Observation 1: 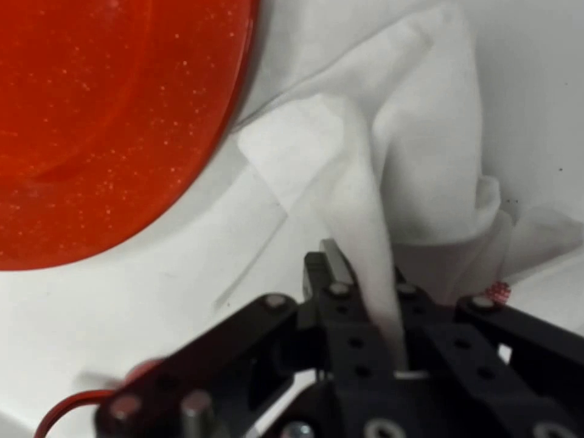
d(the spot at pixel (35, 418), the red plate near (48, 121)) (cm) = 21
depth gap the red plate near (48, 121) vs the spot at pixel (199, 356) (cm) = 9
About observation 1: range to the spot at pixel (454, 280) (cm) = 20
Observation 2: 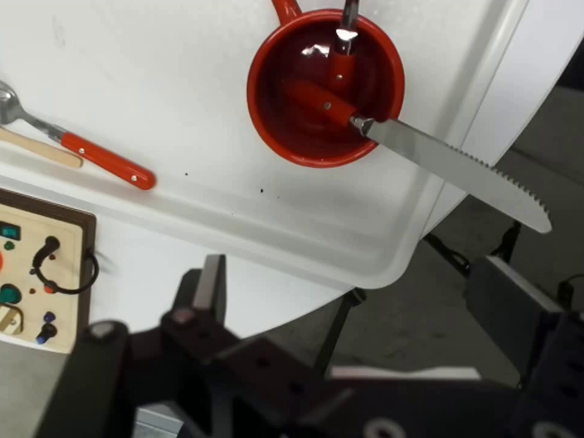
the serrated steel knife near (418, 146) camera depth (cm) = 26
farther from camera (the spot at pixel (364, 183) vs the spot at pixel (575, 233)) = spot at pixel (575, 233)
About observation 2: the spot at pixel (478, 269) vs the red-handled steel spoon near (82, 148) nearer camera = spot at pixel (478, 269)
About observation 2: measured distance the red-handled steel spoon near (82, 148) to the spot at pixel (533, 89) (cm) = 35
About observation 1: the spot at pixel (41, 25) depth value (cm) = 17
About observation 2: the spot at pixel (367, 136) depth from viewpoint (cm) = 28
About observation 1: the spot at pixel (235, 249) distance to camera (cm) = 22
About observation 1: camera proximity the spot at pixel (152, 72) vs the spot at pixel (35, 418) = spot at pixel (152, 72)
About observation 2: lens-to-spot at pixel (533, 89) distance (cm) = 33
